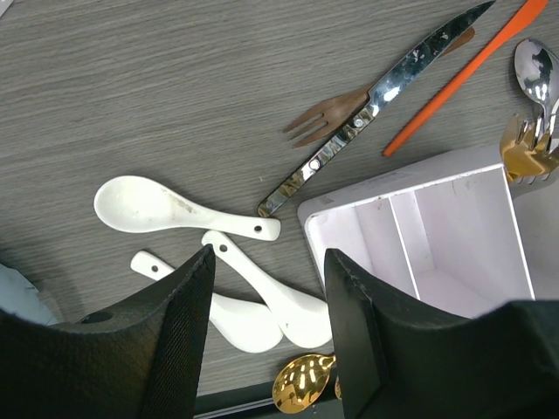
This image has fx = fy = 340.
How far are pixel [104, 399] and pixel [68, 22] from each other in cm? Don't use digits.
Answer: twenty-nine centimetres
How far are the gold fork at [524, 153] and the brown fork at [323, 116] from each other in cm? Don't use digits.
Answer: fifteen centimetres
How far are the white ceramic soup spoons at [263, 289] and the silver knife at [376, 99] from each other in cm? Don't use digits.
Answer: seventeen centimetres
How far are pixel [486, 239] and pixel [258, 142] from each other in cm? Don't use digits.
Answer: seventeen centimetres
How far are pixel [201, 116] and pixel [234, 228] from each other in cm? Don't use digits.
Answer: nine centimetres
